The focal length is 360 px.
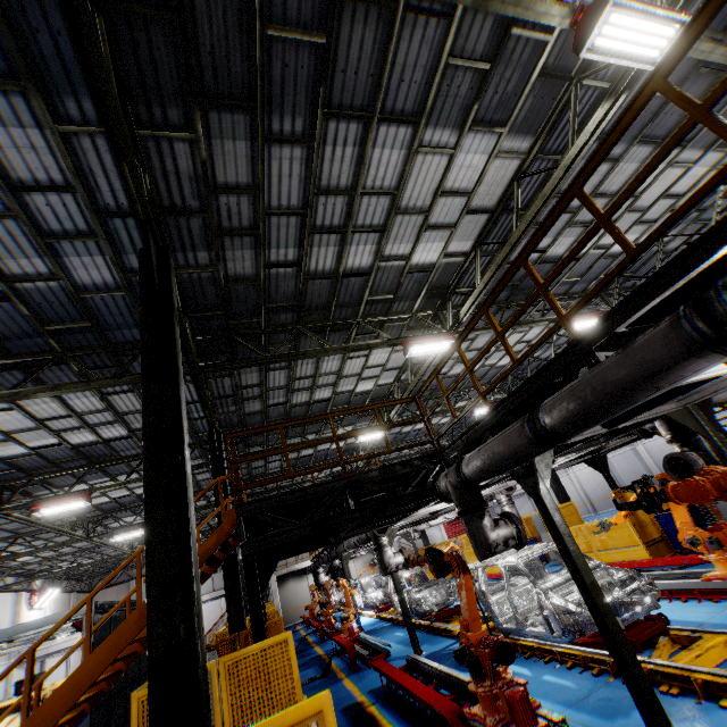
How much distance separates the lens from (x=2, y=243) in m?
6.24

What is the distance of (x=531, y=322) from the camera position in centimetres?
1286

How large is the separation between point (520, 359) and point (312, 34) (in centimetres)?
534

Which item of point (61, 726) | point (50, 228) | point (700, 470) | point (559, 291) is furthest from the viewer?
point (559, 291)

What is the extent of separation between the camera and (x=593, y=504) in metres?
33.9

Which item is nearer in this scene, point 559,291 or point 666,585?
point 666,585

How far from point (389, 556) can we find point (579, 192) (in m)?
10.2

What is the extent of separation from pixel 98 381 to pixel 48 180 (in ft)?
14.8

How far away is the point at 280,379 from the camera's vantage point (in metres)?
13.2

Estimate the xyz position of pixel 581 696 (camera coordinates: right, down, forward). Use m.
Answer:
(3.38, 5.18, 5.64)

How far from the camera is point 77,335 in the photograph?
335 inches

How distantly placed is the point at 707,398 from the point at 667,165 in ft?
22.5

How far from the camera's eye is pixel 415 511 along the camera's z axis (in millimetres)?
8672

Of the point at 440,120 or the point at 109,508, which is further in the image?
the point at 109,508

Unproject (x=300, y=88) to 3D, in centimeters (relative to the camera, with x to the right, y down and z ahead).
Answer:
(-97, -425, 561)

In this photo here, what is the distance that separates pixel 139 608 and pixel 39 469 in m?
10.7

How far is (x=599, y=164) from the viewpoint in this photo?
3.66m

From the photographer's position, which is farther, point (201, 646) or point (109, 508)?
point (109, 508)

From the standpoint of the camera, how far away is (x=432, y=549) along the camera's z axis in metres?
6.44

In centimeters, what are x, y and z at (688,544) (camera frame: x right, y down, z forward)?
(670, 373, 749)

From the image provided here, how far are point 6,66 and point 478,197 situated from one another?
8227 mm

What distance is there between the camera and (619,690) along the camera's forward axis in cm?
547

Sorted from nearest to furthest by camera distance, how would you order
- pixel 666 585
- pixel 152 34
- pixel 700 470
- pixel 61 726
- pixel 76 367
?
pixel 700 470 → pixel 152 34 → pixel 61 726 → pixel 666 585 → pixel 76 367
